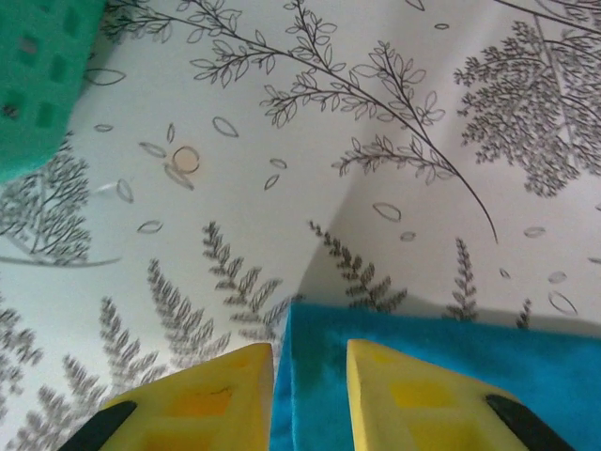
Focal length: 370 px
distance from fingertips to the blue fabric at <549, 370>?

The blue fabric at <549, 370> is 2.7 inches away.

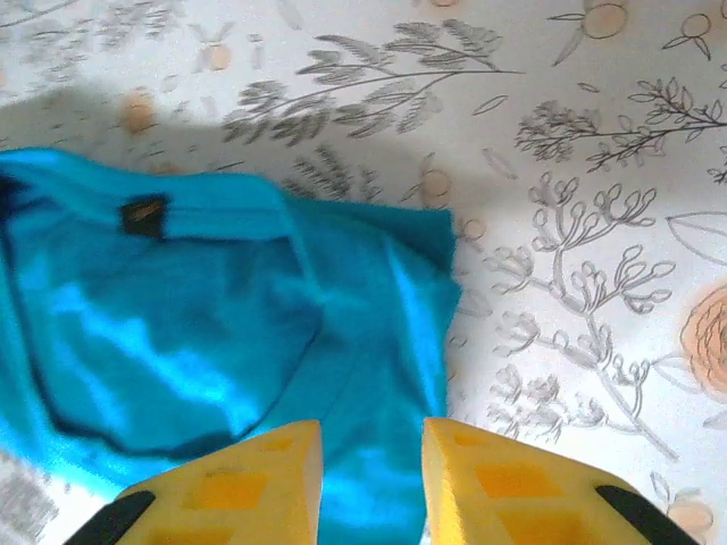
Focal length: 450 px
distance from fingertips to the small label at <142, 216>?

The small label at <142, 216> is 4.8 inches away.

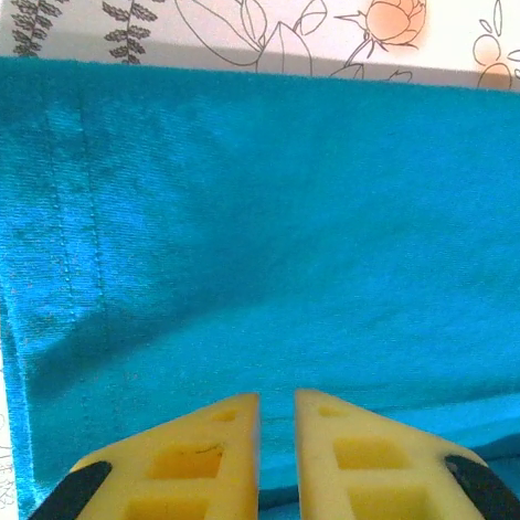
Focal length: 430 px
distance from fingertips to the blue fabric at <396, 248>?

The blue fabric is 2.4 inches away.

